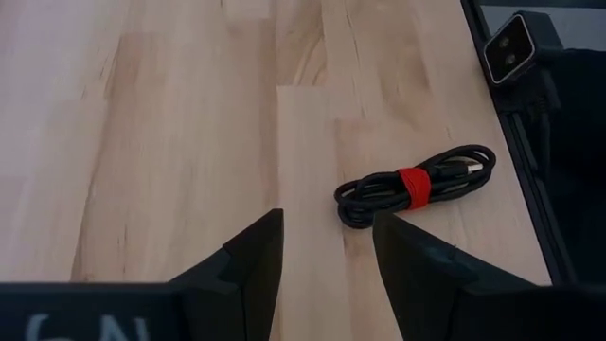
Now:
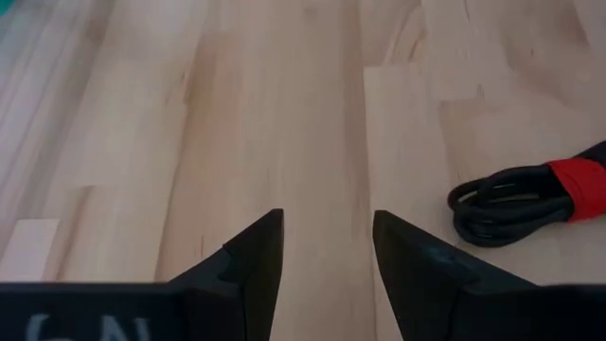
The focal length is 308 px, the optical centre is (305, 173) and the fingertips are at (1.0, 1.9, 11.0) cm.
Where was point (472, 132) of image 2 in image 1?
[355, 145]
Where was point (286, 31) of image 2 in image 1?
[210, 42]
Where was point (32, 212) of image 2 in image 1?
out of view
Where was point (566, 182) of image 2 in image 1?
[407, 183]
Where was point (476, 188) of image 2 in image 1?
[354, 187]
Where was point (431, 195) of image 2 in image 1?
[323, 192]
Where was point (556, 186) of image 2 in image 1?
[402, 185]
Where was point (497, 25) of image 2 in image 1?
[376, 66]
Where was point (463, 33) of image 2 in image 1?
[353, 69]
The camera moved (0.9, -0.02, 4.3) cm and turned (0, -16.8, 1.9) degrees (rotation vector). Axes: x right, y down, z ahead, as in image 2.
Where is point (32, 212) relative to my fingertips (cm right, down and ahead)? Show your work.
Match in image 1: out of view, so can't triangulate
Estimated depth ~ 23.7 cm
Right of the camera ~ -21.3 cm
Down from the camera ~ 3.0 cm
From the fingertips = (right, down, depth) - fingertips = (-21.3, 3.0, 23.7) - (1.0, 1.9, 11.0) = (-22.3, 1.1, 12.7) cm
Between the fingers? no
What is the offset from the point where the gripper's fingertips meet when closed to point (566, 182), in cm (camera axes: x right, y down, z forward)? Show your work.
Match in image 1: (407, 183)
Lens distortion: small
Without the rotation = (407, 183) rotated by (0, 16.8, -1.9) degrees = (522, 179)
Shift in x = 522 - 566 = -44 px
Pixels from centre = 522 - 305 = 217 px
Depth = (focal length * move right - pixels from centre * move ahead) / shift = (308 * 0.9 - 217 * 4.3) / (-44) = (277.2 - 933.1) / (-44) = -655.9 / (-44) = 14.9 cm
Right of the camera ~ 12.8 cm
Down from the camera ~ 0.4 cm
From the fingertips = (right, down, depth) - fingertips = (12.8, 0.4, 14.9) - (1.0, 1.9, 11.0) = (11.8, -1.5, 3.9) cm
Between the fingers? no
